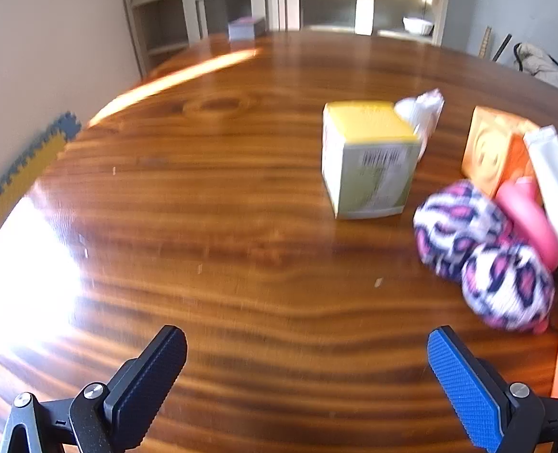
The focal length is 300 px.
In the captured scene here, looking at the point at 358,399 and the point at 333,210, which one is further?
the point at 333,210

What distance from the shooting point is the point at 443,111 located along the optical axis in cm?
26.4

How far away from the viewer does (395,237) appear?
0.517 feet

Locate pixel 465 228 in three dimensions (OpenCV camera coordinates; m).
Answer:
(0.083, 0.000, 0.114)

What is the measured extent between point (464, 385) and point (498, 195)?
0.393 feet

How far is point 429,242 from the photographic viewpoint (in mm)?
124

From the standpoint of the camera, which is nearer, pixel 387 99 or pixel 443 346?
pixel 443 346

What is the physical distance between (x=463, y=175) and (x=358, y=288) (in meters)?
0.135

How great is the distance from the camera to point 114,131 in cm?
28.0

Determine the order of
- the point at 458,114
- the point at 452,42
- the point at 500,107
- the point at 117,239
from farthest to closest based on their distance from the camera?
the point at 452,42, the point at 500,107, the point at 458,114, the point at 117,239

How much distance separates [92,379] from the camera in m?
0.112

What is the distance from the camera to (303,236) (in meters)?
0.162

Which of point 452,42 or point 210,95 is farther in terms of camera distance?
point 452,42

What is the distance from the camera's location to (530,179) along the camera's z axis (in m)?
0.125

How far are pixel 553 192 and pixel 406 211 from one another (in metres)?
0.094

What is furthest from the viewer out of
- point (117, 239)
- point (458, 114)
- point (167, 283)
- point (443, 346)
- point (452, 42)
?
point (452, 42)

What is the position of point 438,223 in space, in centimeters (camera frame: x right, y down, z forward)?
(7.3, -0.2, 12.2)

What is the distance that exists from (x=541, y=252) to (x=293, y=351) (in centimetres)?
13.9

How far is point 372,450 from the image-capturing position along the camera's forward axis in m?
0.087

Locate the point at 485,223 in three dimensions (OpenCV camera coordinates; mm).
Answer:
(93, -3, 110)

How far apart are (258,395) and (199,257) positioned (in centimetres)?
8.1

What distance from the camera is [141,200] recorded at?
19.5cm

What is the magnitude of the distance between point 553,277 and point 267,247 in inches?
7.29
